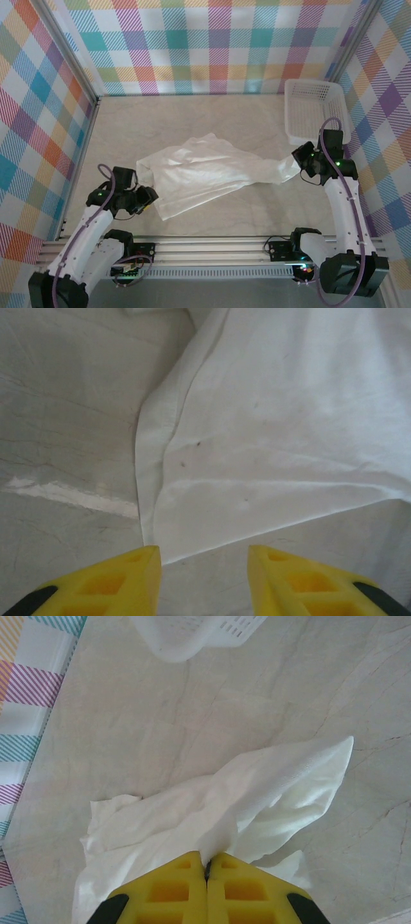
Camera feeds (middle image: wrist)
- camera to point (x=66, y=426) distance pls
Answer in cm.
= 11.9
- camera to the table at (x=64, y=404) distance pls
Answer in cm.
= 11.6
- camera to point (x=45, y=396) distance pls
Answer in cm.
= 11.1
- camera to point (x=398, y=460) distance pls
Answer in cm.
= 31.1
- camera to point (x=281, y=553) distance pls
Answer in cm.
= 8.3
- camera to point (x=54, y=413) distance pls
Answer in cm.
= 11.5
